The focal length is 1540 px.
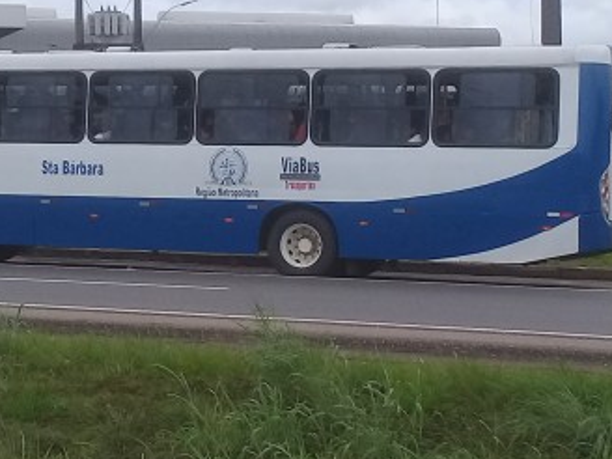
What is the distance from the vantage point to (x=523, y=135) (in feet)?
60.1

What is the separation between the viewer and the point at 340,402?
804cm

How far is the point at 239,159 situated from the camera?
19527mm

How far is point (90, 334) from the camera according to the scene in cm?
1137

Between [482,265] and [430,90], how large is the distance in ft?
11.1

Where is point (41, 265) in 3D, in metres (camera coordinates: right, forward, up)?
(-3.56, 20.59, -0.49)

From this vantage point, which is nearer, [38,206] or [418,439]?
[418,439]

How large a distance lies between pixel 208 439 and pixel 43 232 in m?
13.0

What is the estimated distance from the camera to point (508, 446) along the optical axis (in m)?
7.92

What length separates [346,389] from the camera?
8.28m

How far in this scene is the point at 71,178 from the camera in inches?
799

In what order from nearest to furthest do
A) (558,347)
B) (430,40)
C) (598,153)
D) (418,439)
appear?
(418,439) → (558,347) → (598,153) → (430,40)

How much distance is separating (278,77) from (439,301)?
4.69m

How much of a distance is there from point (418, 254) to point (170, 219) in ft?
10.8

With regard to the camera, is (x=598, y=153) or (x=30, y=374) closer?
(x=30, y=374)

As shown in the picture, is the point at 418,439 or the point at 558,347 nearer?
the point at 418,439

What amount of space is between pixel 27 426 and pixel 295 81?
38.3 feet

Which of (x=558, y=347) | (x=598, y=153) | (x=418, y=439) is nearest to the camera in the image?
(x=418, y=439)

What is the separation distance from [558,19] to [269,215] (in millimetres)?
6989

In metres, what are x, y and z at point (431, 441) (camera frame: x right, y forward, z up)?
(0.65, 8.00, -1.09)

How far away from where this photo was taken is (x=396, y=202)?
18.9 metres

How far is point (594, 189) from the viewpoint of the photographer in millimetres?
18006

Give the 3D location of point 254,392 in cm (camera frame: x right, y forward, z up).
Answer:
(-28, 839, -89)
